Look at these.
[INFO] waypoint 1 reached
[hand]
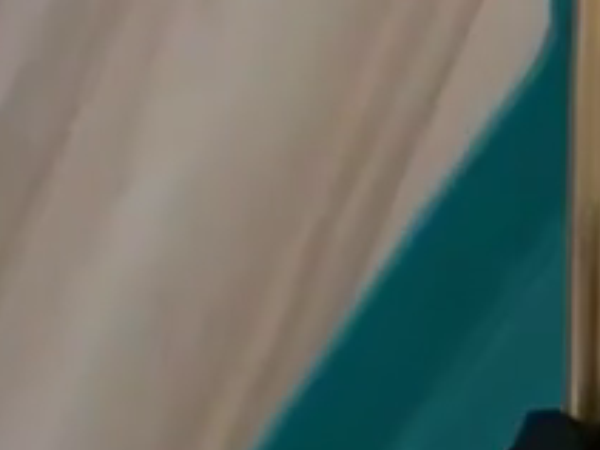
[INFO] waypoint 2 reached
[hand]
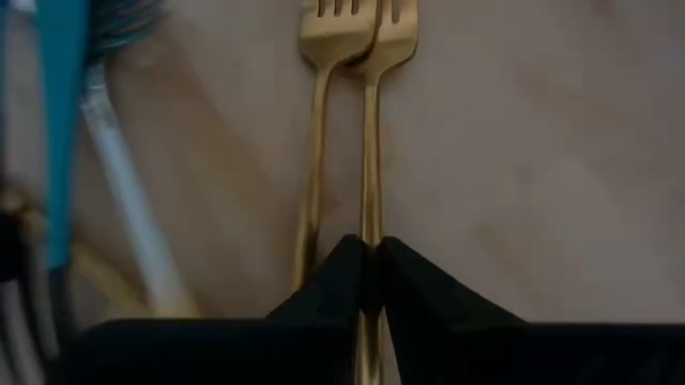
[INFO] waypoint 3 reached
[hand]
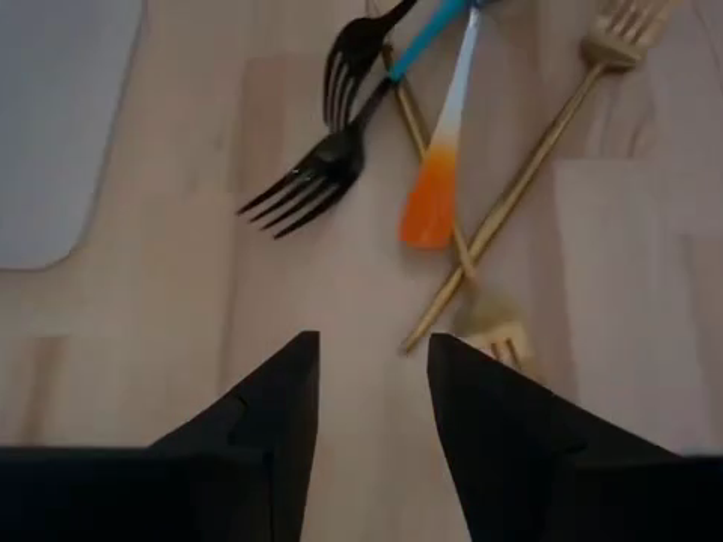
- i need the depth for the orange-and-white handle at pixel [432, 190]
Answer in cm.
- Somewhere near 19.5 centimetres.
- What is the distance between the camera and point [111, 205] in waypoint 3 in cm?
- It's roughly 21.8 centimetres from the lens.
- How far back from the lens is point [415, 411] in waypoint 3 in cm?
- Roughly 18.7 centimetres.
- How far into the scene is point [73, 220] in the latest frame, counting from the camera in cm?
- Close to 20.5 centimetres.
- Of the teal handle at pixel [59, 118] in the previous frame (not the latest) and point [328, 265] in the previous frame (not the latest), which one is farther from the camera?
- The teal handle at pixel [59, 118] in the previous frame (not the latest) is deeper.
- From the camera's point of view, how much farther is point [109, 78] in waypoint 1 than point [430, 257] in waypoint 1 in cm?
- Depth difference is 10.4 centimetres.
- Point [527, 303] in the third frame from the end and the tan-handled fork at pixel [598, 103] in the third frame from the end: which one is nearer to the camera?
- It's the tan-handled fork at pixel [598, 103] in the third frame from the end.
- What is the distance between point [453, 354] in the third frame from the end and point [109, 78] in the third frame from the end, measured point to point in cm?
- Estimated: 14.6 centimetres.
